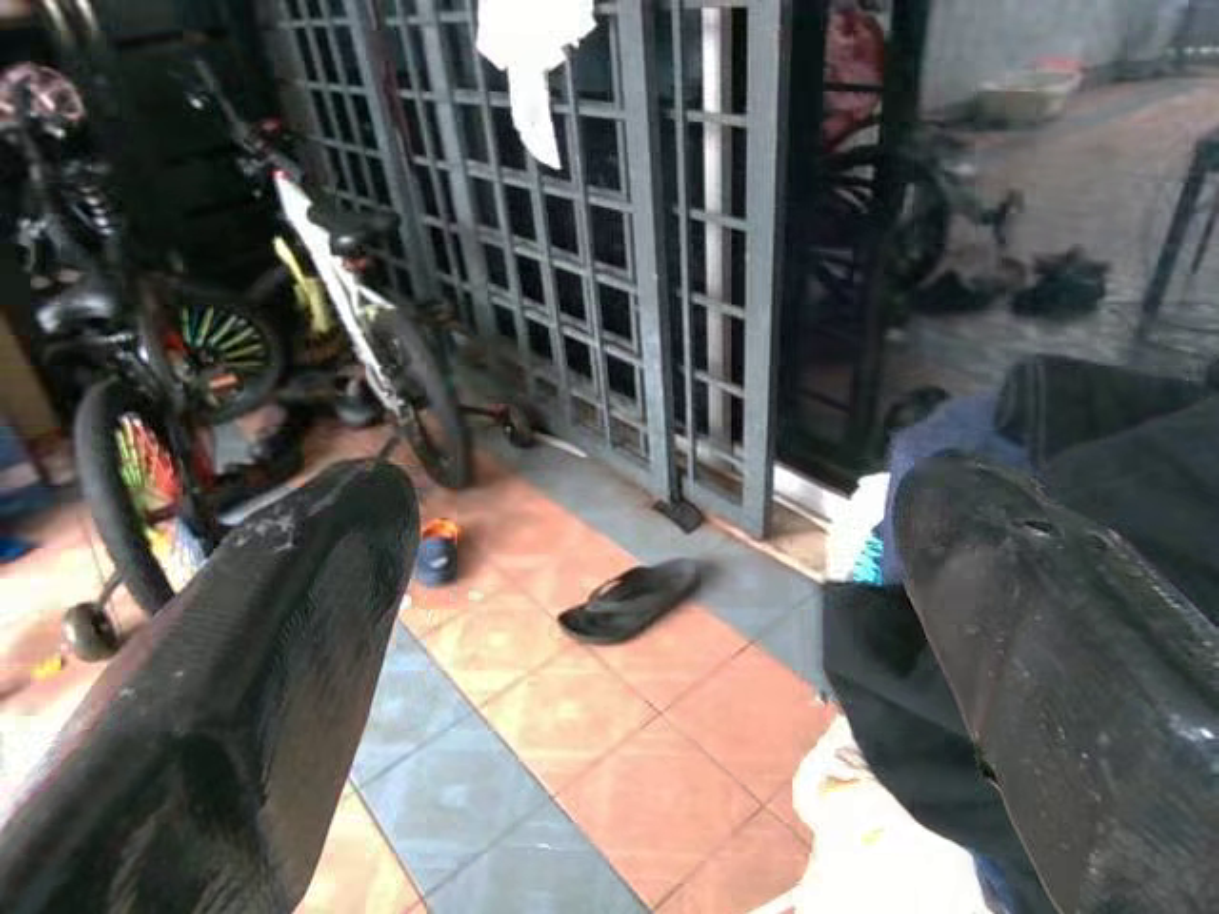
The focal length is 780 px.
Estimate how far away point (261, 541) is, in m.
0.07
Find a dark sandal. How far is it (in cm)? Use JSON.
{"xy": [629, 596], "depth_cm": 121.4}
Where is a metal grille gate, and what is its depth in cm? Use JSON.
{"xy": [629, 210], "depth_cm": 119.7}
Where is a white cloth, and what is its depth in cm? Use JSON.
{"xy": [538, 50], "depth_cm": 115.9}
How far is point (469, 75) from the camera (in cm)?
137.8
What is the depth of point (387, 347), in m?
1.49
